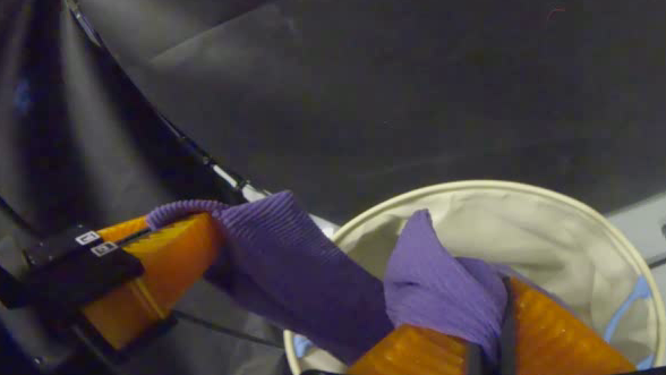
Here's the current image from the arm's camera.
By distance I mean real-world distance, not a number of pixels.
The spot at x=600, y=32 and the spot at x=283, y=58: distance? 40.5 centimeters.
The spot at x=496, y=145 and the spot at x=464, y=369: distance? 48.4 centimeters.
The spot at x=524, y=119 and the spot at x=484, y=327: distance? 43.7 centimeters.
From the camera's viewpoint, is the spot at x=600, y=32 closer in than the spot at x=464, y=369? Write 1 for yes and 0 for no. 0
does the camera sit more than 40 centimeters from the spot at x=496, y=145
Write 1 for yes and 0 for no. 1
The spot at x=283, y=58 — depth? 45.6 centimeters.
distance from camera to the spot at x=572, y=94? 37.9 centimeters.
